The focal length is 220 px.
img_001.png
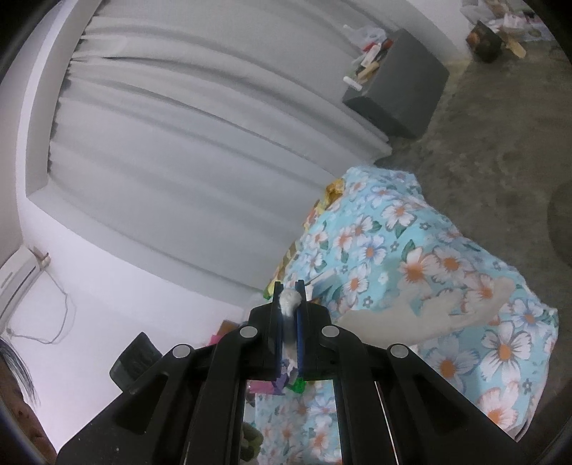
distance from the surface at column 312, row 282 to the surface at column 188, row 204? The distance is about 103.0 centimeters.
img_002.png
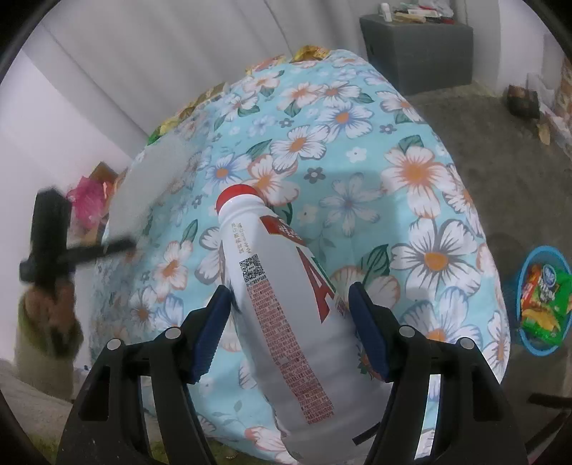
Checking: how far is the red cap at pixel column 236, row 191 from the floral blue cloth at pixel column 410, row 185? About 13.4 centimeters.
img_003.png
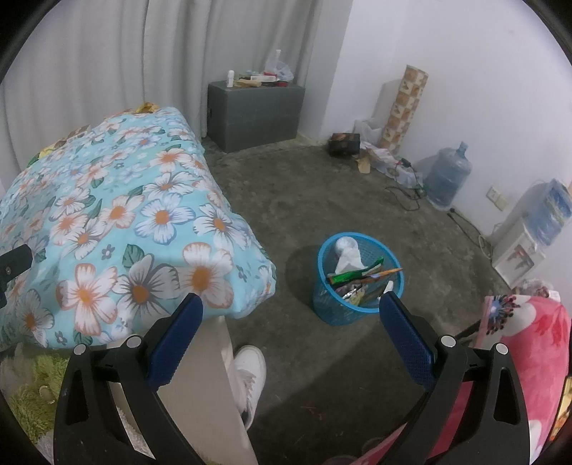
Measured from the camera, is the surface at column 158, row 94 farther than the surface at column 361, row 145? No.
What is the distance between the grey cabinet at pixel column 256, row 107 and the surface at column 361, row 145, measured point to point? Looks like 73.9 centimeters.
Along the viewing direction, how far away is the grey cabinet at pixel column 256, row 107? Estimated at 111.9 centimeters.
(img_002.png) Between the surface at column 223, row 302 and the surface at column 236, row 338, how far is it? Estimated: 6.0 centimeters.
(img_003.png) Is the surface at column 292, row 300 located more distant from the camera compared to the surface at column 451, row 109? No.
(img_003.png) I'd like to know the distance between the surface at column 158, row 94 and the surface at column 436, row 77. The distance is about 174.4 centimeters.
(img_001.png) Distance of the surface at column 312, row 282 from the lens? Depth: 42.8 centimeters.
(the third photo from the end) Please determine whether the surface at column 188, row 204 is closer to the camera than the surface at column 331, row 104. No.
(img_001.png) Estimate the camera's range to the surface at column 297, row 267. Roughly 52.3 centimeters from the viewpoint.
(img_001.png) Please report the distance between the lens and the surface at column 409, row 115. 87.0 centimeters from the camera.
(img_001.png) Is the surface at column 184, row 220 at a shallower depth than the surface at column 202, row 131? No.
